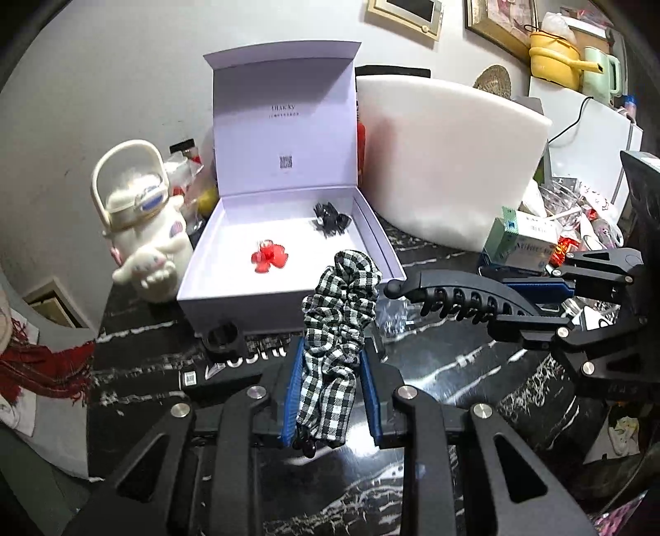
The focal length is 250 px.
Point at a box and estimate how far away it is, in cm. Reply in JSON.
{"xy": [521, 240], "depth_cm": 28.8}
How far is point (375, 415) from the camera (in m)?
0.074
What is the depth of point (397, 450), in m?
0.167
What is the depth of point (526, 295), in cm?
13.5
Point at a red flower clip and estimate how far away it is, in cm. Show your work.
Location: (271, 254)
Opposite edges: (251, 260), (284, 251)
Span in pixels = √((284 − 251)² + (260 − 251)²) = 34 px
Physical span ≈ 4.7 cm
Depth = focal length × physical span / span in pixels = 250 × 4.7 / 34 = 34.6 cm
